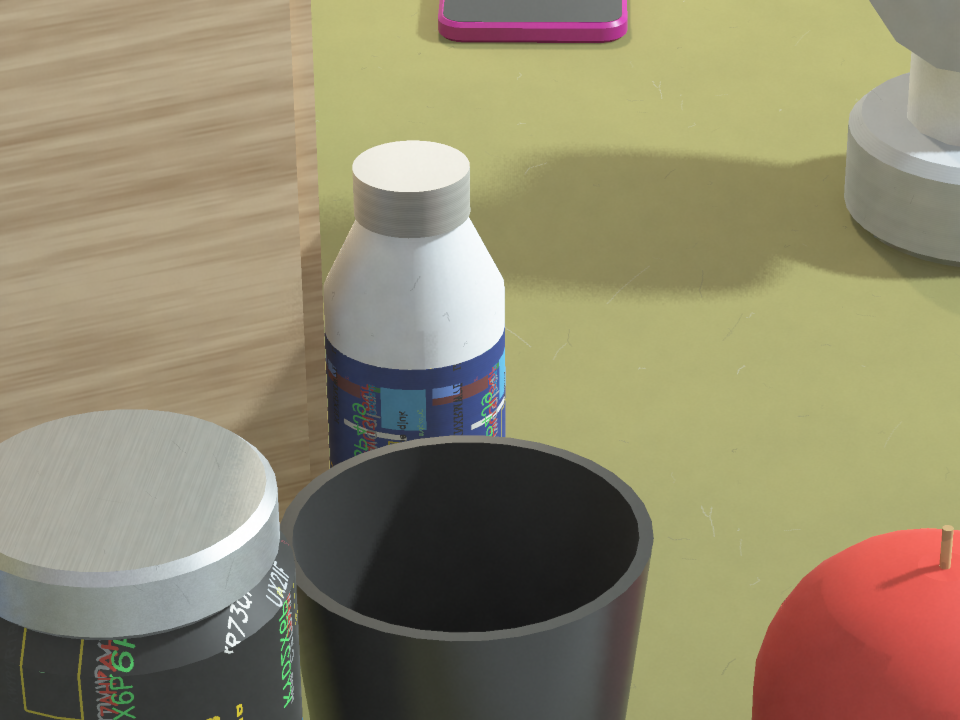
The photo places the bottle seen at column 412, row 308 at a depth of 747 mm.
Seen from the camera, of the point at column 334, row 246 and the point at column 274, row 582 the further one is the point at column 334, row 246.
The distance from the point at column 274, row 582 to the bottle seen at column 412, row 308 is 197 mm.
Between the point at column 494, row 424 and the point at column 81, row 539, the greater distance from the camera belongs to the point at column 494, row 424.
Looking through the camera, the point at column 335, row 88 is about 1068 mm away.
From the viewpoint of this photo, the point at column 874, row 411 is 866 mm away.
